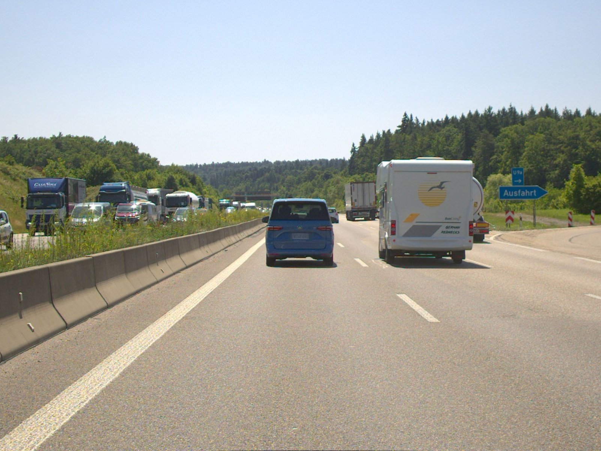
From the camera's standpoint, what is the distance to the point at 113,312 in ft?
62.4

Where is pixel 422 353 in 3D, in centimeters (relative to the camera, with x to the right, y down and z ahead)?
(131, 136, 1385)

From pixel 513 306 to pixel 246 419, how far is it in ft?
38.6

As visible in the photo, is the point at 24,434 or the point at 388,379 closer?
the point at 24,434

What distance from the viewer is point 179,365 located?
12.5 meters

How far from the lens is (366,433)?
8885 millimetres

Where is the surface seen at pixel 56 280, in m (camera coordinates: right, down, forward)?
(-3.02, 0.67, 15.93)

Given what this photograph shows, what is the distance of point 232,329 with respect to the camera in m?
16.3

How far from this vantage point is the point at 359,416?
9.57 m

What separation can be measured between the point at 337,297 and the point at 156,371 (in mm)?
10538

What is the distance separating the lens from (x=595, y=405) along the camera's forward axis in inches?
401

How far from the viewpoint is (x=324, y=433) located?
8.86m

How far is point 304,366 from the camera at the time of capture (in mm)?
12550

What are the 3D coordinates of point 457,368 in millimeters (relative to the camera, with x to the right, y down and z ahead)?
(1516, 1374, 12441)

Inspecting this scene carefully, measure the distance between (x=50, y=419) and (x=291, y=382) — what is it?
104 inches

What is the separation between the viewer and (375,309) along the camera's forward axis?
19951mm

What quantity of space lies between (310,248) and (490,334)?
18.0m

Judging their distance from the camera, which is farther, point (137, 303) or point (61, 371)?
point (137, 303)

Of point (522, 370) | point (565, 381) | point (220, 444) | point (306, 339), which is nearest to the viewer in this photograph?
point (220, 444)

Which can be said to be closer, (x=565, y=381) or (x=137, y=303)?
(x=565, y=381)

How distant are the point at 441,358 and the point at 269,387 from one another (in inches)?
107

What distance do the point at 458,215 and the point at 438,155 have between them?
70.5 inches

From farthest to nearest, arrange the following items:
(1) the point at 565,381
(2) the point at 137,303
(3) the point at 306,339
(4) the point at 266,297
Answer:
(4) the point at 266,297
(2) the point at 137,303
(3) the point at 306,339
(1) the point at 565,381
